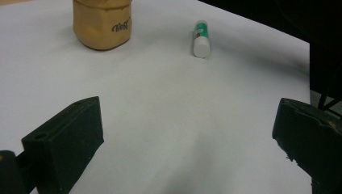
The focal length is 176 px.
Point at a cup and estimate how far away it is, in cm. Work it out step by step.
Pixel: (102, 24)
Edge pixels: (73, 25), (131, 25)
Size in the image = 131 - 73 = 58 px
True size ≈ 7.8 cm
Depth = focal length · true size / size in the image = 176 · 7.8 / 58 = 23.7 cm
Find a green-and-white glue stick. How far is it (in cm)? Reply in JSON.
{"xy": [201, 38], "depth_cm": 28.3}
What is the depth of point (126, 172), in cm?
14.5
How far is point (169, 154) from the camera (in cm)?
16.2
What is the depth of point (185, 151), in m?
0.167
